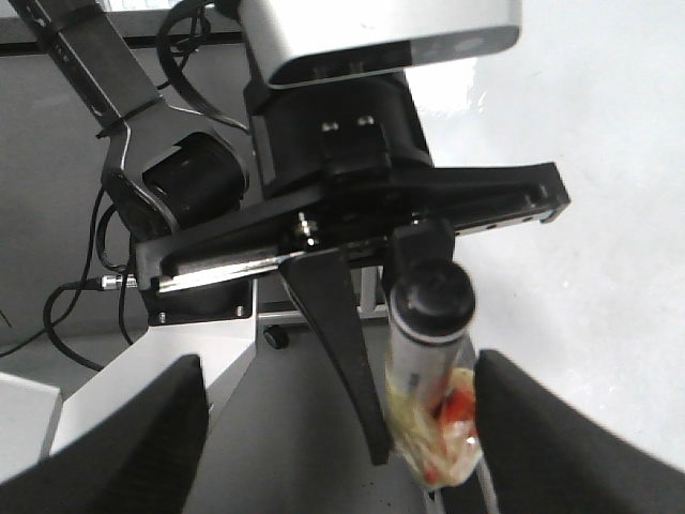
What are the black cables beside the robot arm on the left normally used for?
Carrying power or data
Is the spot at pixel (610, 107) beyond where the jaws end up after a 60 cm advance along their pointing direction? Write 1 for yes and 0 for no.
0
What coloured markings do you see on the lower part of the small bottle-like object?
Yellow and red patches
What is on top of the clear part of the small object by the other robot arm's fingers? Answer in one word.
Cap
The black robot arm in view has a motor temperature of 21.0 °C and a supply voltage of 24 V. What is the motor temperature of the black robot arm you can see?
The arm's motor temperature is 21.0 °C.
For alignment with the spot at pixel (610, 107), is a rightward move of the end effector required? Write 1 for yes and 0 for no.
1
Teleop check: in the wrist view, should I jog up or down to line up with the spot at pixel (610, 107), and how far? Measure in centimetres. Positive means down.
-3
